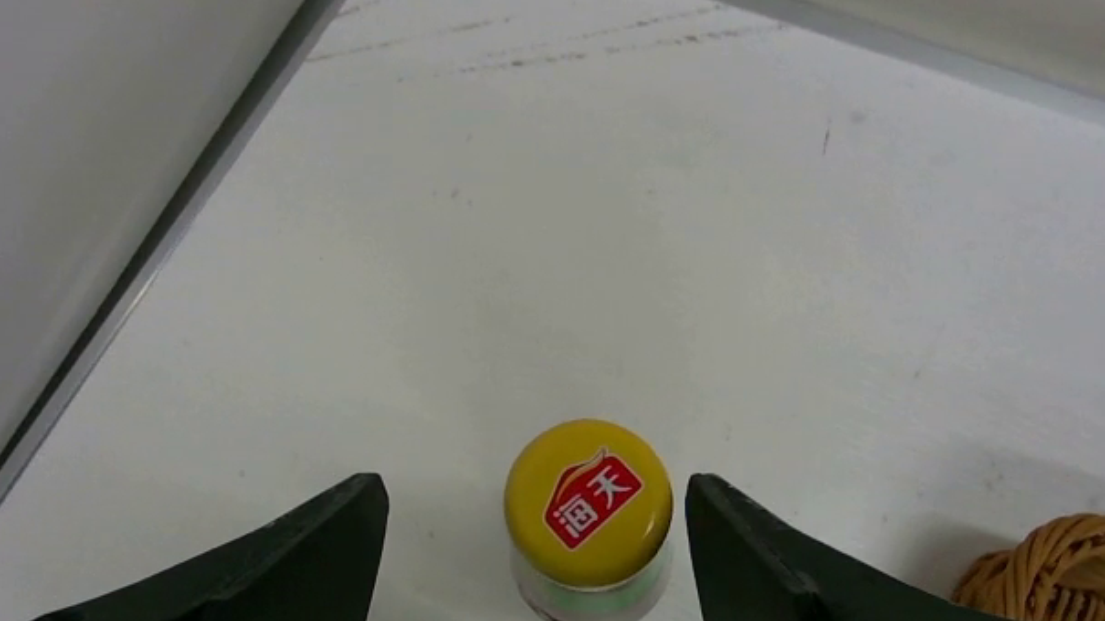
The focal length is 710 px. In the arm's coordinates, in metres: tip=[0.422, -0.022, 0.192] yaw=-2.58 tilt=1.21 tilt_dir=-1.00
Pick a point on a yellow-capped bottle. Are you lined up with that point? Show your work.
Yellow-capped bottle: pixel (590, 497)
Where the gripper would land if lowered straight down: (532, 491)
Gap right in the picture ≈ 0.012 m
Gap up in the picture ≈ -0.004 m
Picture right, in the arm's axes = (cos(yaw), sin(yaw)) = (cos(-2.58), sin(-2.58)) = (-0.846, -0.533)
Picture up, in the arm's axes = (-sin(yaw), cos(yaw)) = (0.533, -0.846)
Move = gap right × picture right + gap up × picture up = 0.012 × (-0.846, -0.533) + (-0.004) × (0.533, -0.846) = (-0.012, -0.003) m
Goal = tip + move = (0.422, -0.022) + (-0.012, -0.003) = (0.410, -0.025) m
Distance to move = √((-0.012)² + (-0.003)²) = 0.012 m
Lined up (within 0.02 m)? 0.012 < 0.02, so yes
